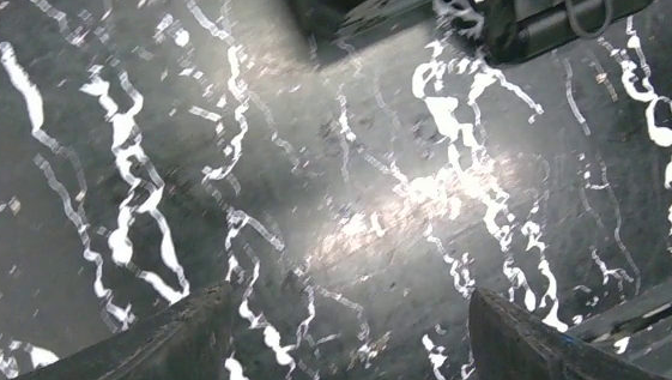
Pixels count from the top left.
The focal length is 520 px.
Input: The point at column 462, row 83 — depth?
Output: 13.3 inches.
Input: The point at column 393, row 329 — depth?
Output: 13.8 inches.
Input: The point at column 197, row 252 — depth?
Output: 12.9 inches.
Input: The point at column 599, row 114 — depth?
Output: 13.9 inches.
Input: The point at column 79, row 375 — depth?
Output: 3.1 inches.
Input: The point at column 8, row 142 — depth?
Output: 12.1 inches.
